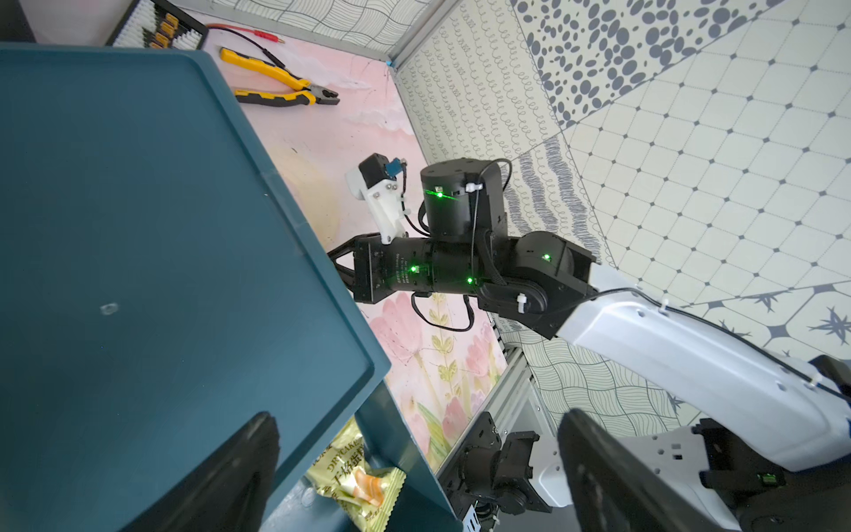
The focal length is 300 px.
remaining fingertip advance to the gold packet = 51 mm
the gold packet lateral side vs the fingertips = left
